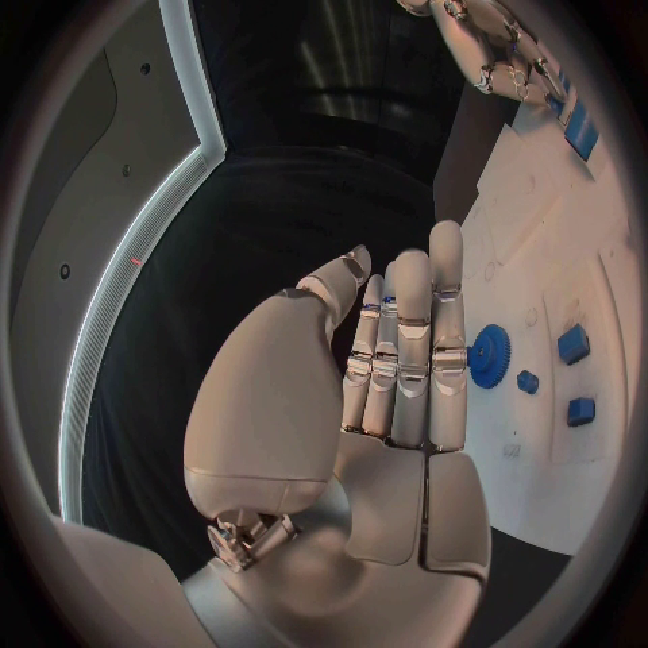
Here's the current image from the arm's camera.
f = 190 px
How far off is the spot at <289, 197> from the spot at <196, 259>? Measure in metres. 0.504
How far off is the spot at <479, 362> from the spot at <184, 301>? Measure in metres. 0.926
How far off is the spot at <178, 384> from the spot at <303, 185>? Measure in metres. 0.903
What's the depth to the spot at <196, 259>? Measure in metres. 0.709
When you look at this photo, can you tell me which of the two, the spot at <479, 362> or the spot at <289, 197>, is positioned farther away from the camera that took it? spot at <289, 197>
Figure out the depth difference between the spot at <303, 185> and the closer spot at <184, 301>
Measure in metres. 0.179
How far away does the spot at <208, 308> sit from the point where this was shot? Measure in metres. 0.627
